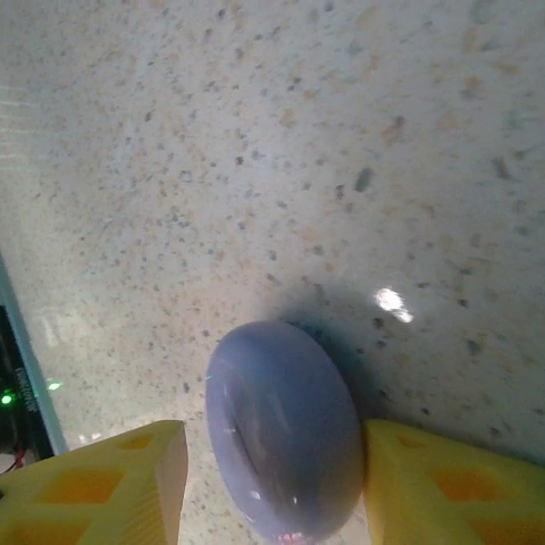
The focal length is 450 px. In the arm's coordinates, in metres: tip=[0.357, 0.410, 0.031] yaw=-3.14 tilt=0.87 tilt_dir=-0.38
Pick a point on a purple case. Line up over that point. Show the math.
Purple case: pixel (282, 443)
Where the gripper would land: (272, 442)
Offset right in the picture ≈ 0.006 m
Offset up in the picture ≈ 0.003 m
Picture right, in the arm's axes = (cos(yaw), sin(yaw)) = (cos(-3.14), sin(-3.14)) = (-1.000, -0.002)
Picture up, in the arm's axes = (-sin(yaw), cos(yaw)) = (0.002, -1.000)
Move = offset right · picture right + offset up · picture up = 0.006 · (-1.000, -0.002) + 0.003 · (0.002, -1.000) = (-0.006, -0.003) m
Target = tip + move = (0.357, 0.410) + (-0.006, -0.003) = (0.351, 0.407) m
Length of the move = √((-0.006)² + (-0.003)²) = 0.007 m
Lined up already (within 0.02 m)? 0.007 < 0.02, so yes
